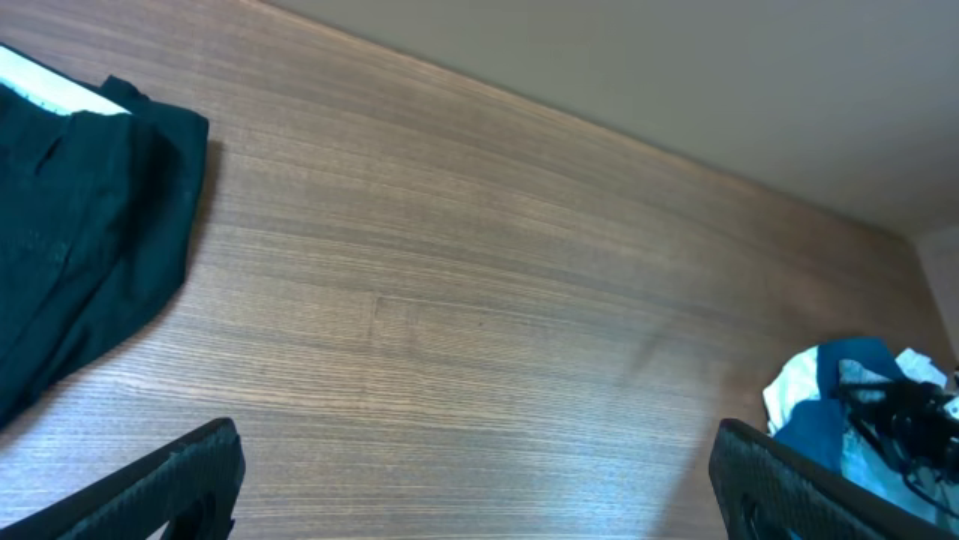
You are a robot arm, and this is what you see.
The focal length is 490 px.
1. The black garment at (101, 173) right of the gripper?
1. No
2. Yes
1
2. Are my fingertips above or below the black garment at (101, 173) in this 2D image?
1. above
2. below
2
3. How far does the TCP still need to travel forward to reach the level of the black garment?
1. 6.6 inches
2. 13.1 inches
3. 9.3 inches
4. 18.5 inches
3
